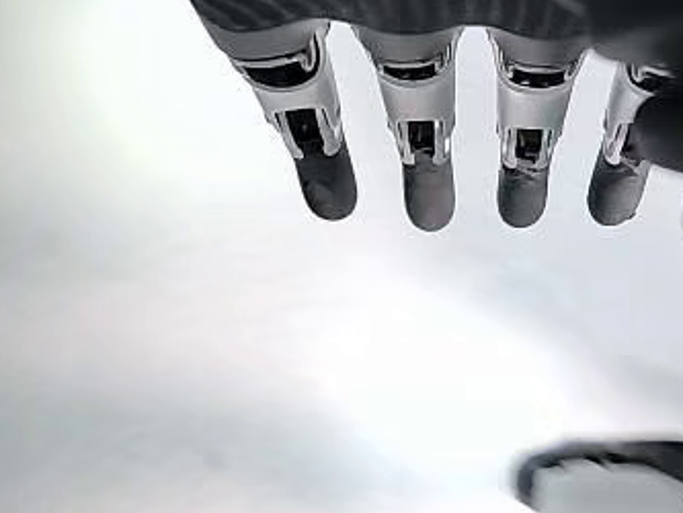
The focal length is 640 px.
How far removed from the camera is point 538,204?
195 mm

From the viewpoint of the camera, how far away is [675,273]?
0.60 meters

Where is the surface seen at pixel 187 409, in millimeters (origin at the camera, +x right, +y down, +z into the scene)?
(-159, 163, 708)

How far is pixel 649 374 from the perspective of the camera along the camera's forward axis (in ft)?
1.89

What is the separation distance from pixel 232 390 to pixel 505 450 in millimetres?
294

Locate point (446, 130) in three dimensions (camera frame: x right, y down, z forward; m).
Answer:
(0.029, -0.034, 0.182)

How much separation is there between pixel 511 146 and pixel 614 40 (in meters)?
0.12

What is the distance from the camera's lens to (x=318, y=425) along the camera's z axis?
663 millimetres

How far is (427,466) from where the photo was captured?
61.6 cm

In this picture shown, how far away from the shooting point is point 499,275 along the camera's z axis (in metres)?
0.66

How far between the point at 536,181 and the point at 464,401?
47.5 cm

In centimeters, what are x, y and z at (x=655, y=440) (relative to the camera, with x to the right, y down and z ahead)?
(29.7, 17.3, 55.4)

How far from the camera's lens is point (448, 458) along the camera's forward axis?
2.009ft

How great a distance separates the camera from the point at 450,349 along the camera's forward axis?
64.8cm

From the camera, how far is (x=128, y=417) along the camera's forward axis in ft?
2.38

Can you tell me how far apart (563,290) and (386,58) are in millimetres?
539
